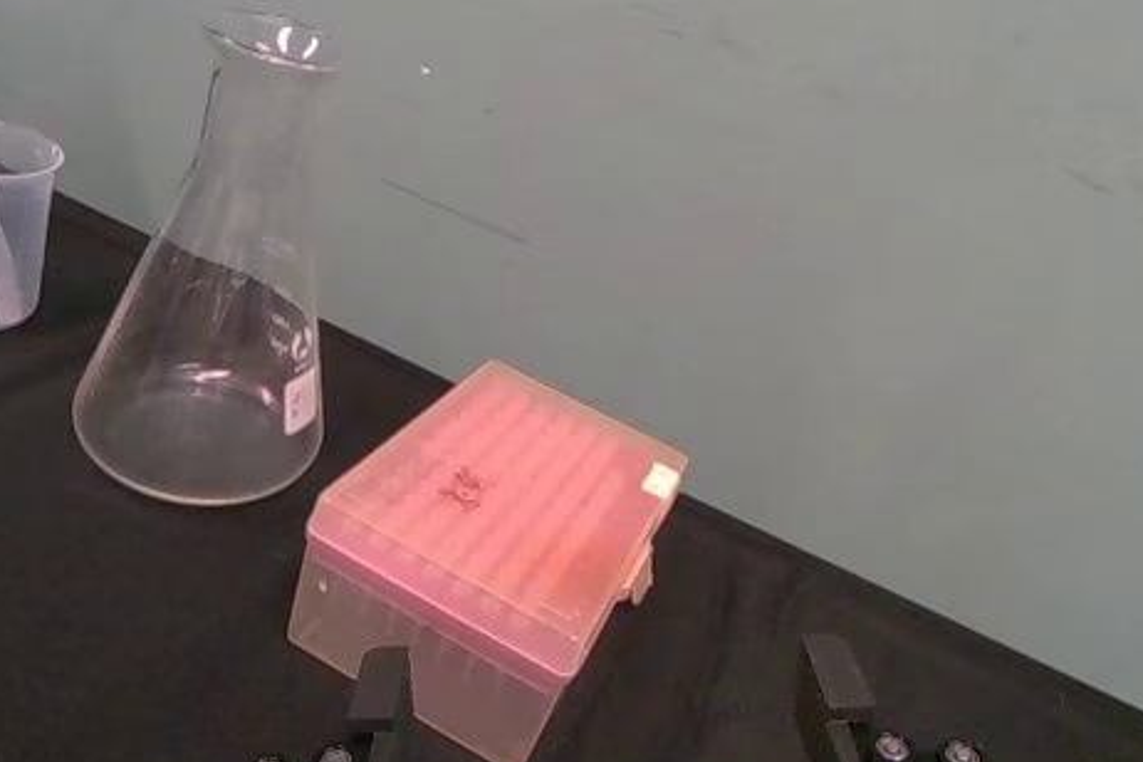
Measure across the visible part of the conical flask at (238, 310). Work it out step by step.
Real span ≈ 15.0 cm
Endpoints: (168, 501), (331, 58)
Apparent span = √((331 - 168)² + (501 - 58)²) = 472 px
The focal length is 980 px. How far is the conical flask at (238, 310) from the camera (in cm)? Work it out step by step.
Depth = focal length × real span / apparent span = 980 × 15.0 / 472 = 31.1 cm
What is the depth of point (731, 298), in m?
0.635
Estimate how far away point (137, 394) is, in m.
0.307
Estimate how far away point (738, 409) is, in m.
0.656
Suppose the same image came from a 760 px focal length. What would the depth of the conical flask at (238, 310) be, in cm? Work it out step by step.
Depth = focal length × real span / apparent span = 760 × 15.0 / 472 = 24.2 cm
